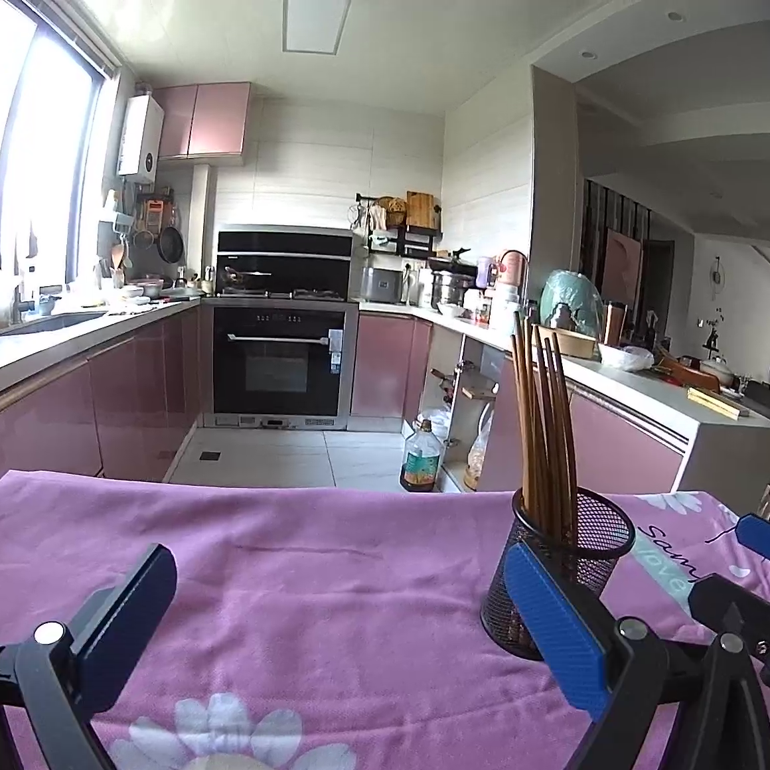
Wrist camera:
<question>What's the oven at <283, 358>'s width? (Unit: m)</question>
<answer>Looks like 0.827 m.</answer>
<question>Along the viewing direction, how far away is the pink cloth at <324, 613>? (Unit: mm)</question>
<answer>It's roughly 263 mm from the lens.</answer>
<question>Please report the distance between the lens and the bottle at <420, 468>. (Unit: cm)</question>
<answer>The depth is 185.2 cm.</answer>
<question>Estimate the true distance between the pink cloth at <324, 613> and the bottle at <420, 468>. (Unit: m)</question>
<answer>approx 1.635 m</answer>
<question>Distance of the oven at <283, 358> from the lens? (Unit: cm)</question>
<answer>232.0 cm.</answer>
